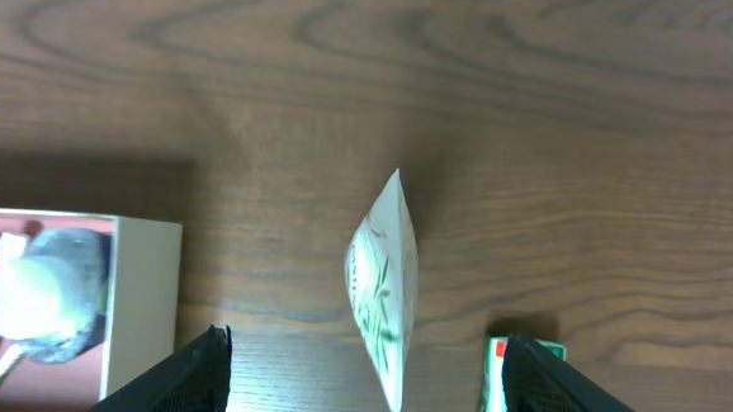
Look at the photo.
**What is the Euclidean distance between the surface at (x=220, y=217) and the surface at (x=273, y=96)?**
11.0 centimetres

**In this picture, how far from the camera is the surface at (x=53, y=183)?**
34.0 centimetres

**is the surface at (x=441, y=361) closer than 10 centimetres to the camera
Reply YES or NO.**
NO

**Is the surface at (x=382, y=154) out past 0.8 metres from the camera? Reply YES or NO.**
NO

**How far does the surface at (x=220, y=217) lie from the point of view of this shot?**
33.9 centimetres

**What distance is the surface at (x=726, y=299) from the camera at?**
33.4 centimetres

